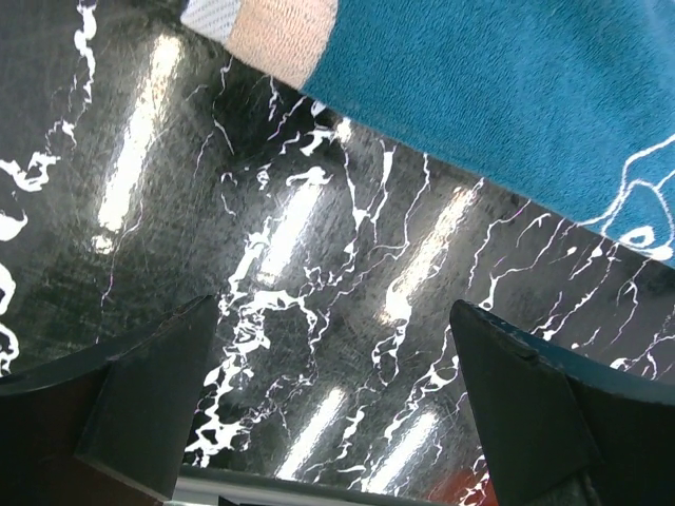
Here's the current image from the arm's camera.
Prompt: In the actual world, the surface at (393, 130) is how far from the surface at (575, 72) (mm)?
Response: 96mm

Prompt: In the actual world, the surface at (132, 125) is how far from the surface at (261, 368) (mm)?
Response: 161mm

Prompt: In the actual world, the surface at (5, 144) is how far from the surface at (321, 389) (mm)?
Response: 222mm

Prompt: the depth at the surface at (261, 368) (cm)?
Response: 26.7cm

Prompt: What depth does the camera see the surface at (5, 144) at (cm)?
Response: 18.0cm

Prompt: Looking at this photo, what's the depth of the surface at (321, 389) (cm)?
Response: 28.5cm

